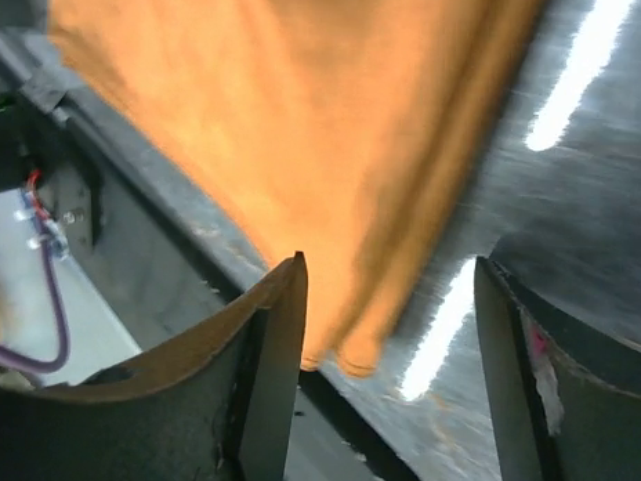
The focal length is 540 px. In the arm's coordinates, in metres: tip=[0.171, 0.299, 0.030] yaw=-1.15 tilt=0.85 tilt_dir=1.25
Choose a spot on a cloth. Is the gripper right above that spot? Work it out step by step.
Cloth: at (307, 28)
Spot straight below the gripper: (426, 252)
Gap right in the picture ≈ -0.045 m
Gap up in the picture ≈ 0.063 m
Picture right, in the arm's axes = (cos(yaw), sin(yaw)) = (cos(-1.15), sin(-1.15)) = (0.408, -0.913)
Picture up, in the arm's axes = (-sin(yaw), cos(yaw)) = (0.913, 0.408)
Move = gap right × picture right + gap up × picture up = -0.045 × (0.408, -0.913) + 0.063 × (0.913, 0.408) = (0.039, 0.067) m
Target = tip + move = (0.171, 0.299) + (0.039, 0.067) = (0.210, 0.366) m
Length of the move = √(0.039² + 0.067²) = 0.078 m
Lined up (within 0.02 m)? 0.078 ≥ 0.02, so no
